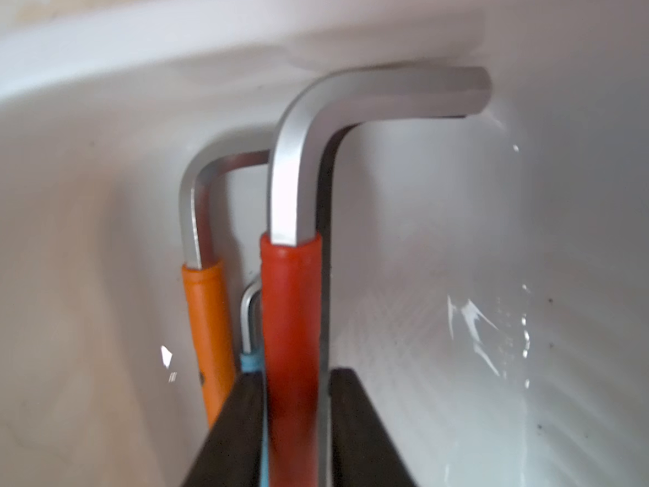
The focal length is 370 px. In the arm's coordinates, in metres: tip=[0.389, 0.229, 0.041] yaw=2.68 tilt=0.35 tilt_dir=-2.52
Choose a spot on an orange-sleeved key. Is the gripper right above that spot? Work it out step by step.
Orange-sleeved key: at (209, 322)
Going straight down, the gripper lands at: (307, 406)
Gap right in the picture ≈ -0.025 m
Gap up in the picture ≈ 0.019 m
Picture right, in the arm's axes = (cos(yaw), sin(yaw)) = (cos(2.68), sin(2.68)) = (-0.895, 0.445)
Picture up, in the arm's axes = (-sin(yaw), cos(yaw)) = (-0.445, -0.895)
Move = gap right * picture right + gap up * picture up = -0.025 * (-0.895, 0.445) + 0.019 * (-0.445, -0.895) = (0.014, -0.028) m
Target = tip + move = (0.389, 0.229) + (0.014, -0.028) = (0.403, 0.201) m
Length of the move = sqrt(0.014^2 + (-0.028)^2) = 0.031 m
Lined up (within 0.02 m)? 0.031 >= 0.02, so no
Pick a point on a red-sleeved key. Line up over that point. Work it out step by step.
Red-sleeved key: at (288, 322)
Going straight down, the gripper lands at: (307, 406)
Gap right in the picture ≈ -0.007 m
Gap up in the picture ≈ 0.028 m
Picture right, in the arm's axes = (cos(yaw), sin(yaw)) = (cos(2.68), sin(2.68)) = (-0.895, 0.445)
Picture up, in the arm's axes = (-sin(yaw), cos(yaw)) = (-0.445, -0.895)
Move = gap right * picture right + gap up * picture up = -0.007 * (-0.895, 0.445) + 0.028 * (-0.445, -0.895) = (-0.006, -0.028) m
Target = tip + move = (0.389, 0.229) + (-0.006, -0.028) = (0.383, 0.201) m
Length of the move = sqrt((-0.006)^2 + (-0.028)^2) = 0.029 m
Lined up to begin with (within 0.02 m)? 0.029 >= 0.02, so no
